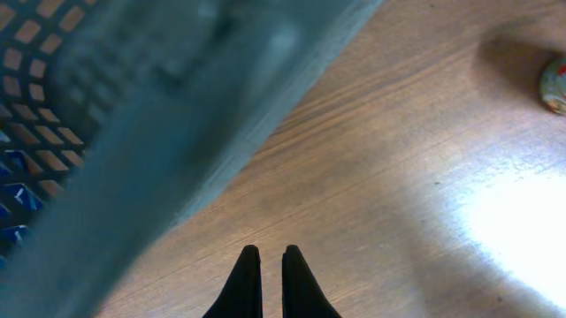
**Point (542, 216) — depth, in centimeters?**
about 29.9 centimeters

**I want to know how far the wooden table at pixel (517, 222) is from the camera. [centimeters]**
about 30.0 centimeters

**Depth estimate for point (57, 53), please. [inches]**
about 12.0 inches

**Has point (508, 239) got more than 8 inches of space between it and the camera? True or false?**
true

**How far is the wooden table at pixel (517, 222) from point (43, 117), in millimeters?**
about 502 millimeters

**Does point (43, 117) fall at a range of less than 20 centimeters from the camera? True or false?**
false

